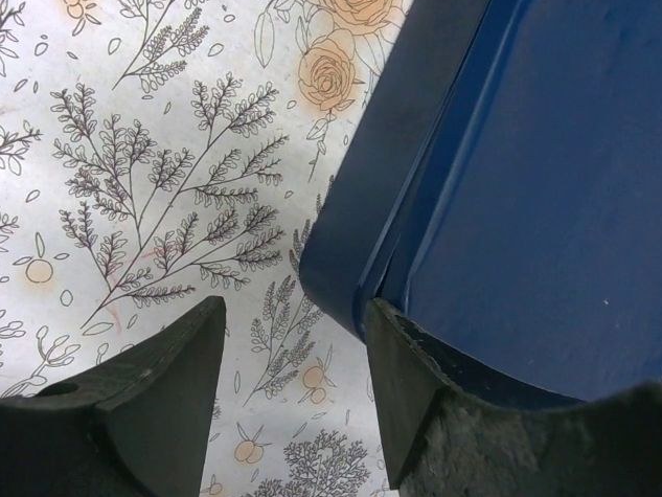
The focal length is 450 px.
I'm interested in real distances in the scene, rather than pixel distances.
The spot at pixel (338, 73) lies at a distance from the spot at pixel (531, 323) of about 0.129 metres.
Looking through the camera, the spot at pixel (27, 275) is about 0.157 metres away.
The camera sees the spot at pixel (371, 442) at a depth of 0.247 metres.
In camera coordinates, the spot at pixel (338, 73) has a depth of 0.196 metres.
